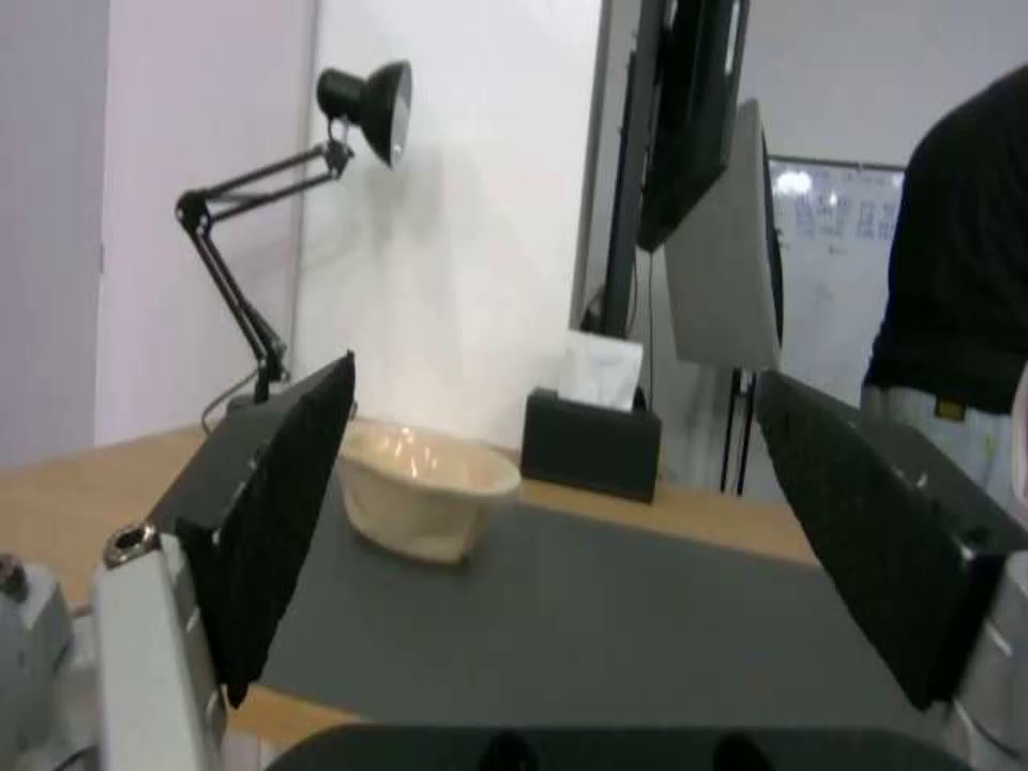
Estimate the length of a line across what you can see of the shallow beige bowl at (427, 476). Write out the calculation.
Actual size ≈ 13.0 cm
Opposite edges: (407, 557), (438, 432)
Size in the image = √((438 - 407)² + (557 - 432)²) = 129 px
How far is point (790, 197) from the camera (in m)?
2.591
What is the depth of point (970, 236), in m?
1.100
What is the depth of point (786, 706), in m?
0.357
